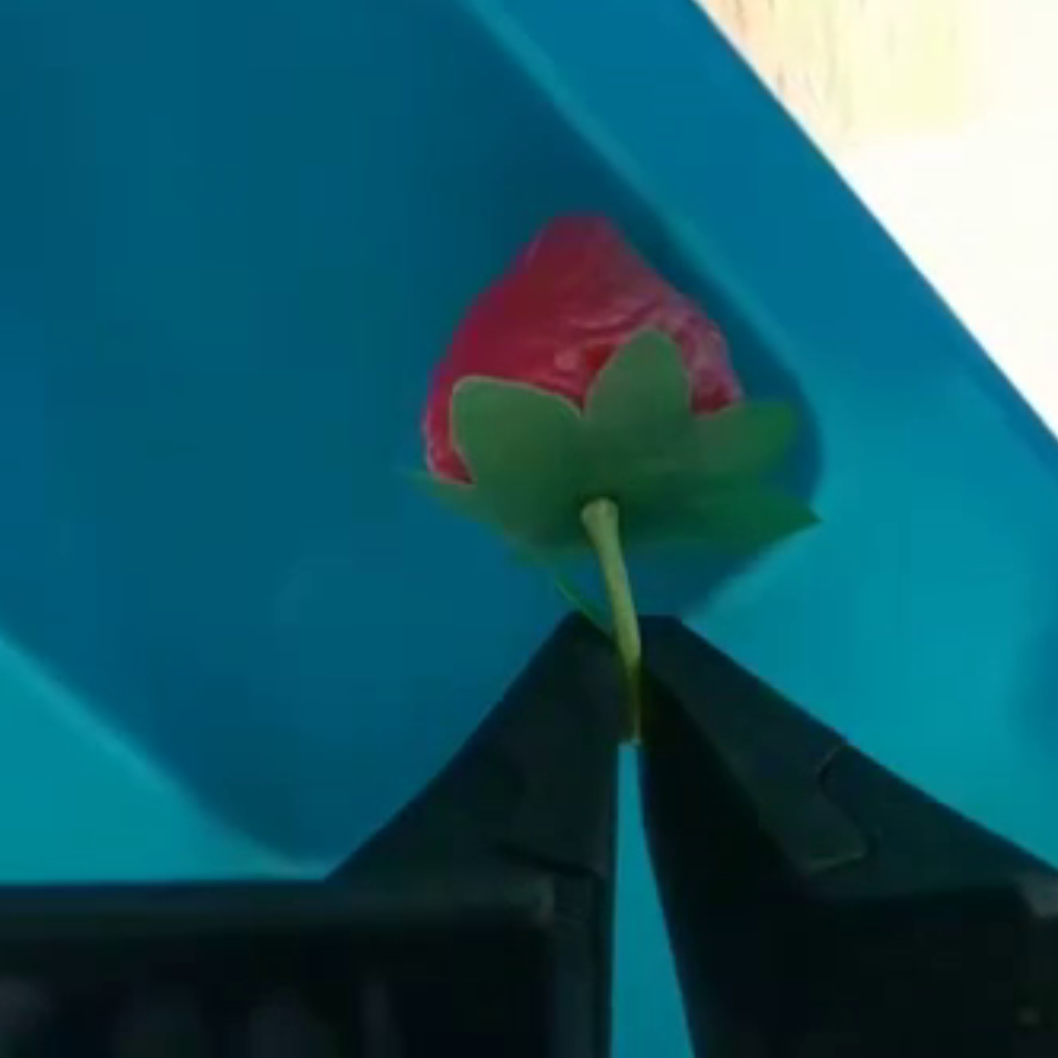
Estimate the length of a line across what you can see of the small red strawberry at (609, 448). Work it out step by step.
Physical size ~ 3.6 cm
Opposite edges: (469, 308), (702, 541)
Size in pixels = sqrt((702 - 469)**2 + (541 - 308)**2) = 330 px
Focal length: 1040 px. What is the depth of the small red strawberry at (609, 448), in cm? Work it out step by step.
Distance = focal length * physical size / size in pixels = 1040 * 3.6 / 330 = 11.3 cm
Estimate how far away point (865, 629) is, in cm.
14.3
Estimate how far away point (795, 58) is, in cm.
12.2
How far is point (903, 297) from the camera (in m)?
0.129
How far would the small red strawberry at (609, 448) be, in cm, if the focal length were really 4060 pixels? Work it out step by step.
Distance = focal length * physical size / size in pixels = 4060 * 3.6 / 330 = 44.3 cm
